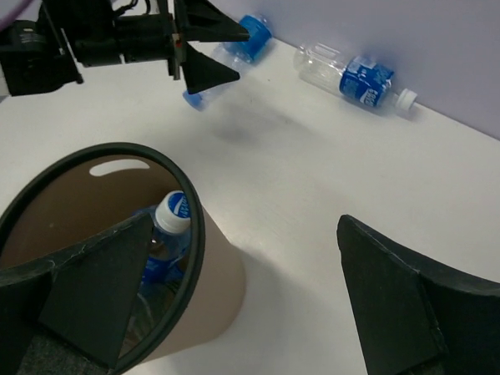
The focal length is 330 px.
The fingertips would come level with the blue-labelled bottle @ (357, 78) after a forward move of 37.2 cm.
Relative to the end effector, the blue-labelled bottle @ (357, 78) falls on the right.
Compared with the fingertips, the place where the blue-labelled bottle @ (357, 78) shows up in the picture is higher.
